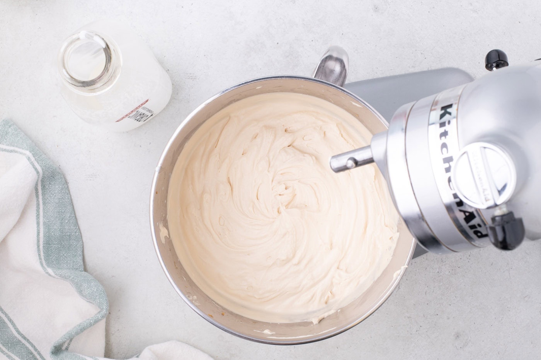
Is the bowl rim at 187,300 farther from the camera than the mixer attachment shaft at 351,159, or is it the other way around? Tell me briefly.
The bowl rim is further.

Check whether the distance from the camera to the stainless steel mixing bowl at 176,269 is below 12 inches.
No.

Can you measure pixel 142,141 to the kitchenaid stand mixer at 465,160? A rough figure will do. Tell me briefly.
It comes to 14 inches.

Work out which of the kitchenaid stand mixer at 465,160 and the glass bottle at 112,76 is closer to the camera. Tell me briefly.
The kitchenaid stand mixer sits closer.

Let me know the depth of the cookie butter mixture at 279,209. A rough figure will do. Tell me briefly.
Close to 22 inches.

